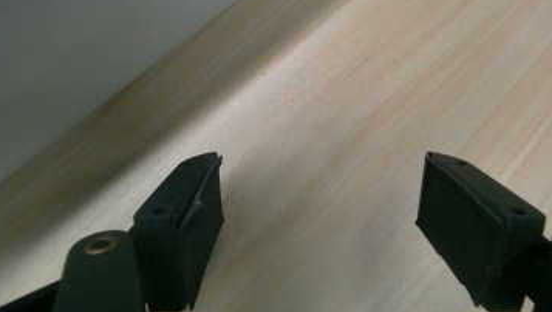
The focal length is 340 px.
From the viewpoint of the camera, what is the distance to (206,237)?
0.279 ft

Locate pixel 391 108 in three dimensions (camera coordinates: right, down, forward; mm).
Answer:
(50, -20, 143)

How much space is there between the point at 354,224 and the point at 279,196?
0.033m

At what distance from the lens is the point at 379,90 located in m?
0.144

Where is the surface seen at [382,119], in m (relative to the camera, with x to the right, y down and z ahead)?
(0.046, -0.016, 0.142)

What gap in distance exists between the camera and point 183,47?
13.3 centimetres

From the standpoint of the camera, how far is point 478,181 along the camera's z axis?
0.257ft

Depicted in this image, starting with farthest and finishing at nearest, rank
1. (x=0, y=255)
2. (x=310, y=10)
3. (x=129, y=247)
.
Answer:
(x=310, y=10)
(x=0, y=255)
(x=129, y=247)

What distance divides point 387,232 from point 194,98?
9.4 centimetres

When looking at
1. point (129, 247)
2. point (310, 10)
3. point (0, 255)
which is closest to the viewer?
point (129, 247)

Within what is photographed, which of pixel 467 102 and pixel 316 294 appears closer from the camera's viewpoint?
pixel 316 294

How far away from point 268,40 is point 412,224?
0.318 feet

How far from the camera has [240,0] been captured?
0.140 m

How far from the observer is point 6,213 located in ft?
0.382

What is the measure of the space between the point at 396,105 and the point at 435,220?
67mm

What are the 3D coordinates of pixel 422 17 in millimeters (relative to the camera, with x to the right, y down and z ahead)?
(68, -64, 153)

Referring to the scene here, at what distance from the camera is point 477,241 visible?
0.240ft

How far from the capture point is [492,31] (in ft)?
0.515

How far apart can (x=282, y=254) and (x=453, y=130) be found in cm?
9.3

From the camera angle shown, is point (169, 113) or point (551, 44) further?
point (551, 44)

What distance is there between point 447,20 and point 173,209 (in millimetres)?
152

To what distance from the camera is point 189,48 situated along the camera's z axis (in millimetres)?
134
